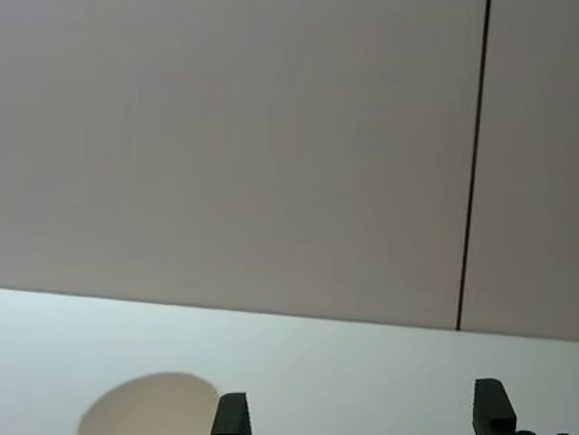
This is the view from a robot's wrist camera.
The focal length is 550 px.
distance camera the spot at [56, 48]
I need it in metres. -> ~0.589 m
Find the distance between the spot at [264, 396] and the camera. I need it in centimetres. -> ~52.5 cm
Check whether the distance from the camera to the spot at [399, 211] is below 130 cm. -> Yes
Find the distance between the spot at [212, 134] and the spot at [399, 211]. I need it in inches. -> ~8.2 in
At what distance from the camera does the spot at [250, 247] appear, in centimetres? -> ~62.6 cm
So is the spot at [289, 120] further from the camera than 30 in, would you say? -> No
